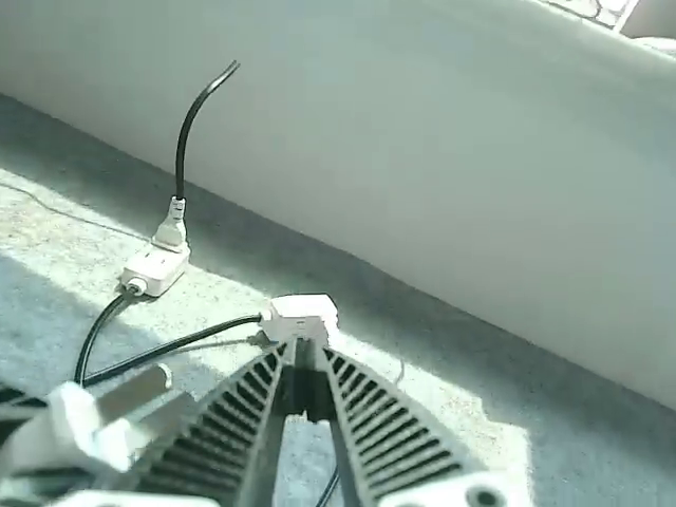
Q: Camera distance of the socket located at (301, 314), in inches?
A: 12.9 inches
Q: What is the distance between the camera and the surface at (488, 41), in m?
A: 0.366 metres
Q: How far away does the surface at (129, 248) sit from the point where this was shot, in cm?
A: 36.4 centimetres
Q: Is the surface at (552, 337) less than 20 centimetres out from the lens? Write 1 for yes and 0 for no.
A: 0
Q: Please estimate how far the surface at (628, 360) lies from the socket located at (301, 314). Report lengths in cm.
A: 31.4 centimetres
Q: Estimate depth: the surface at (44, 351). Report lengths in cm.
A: 26.1 centimetres
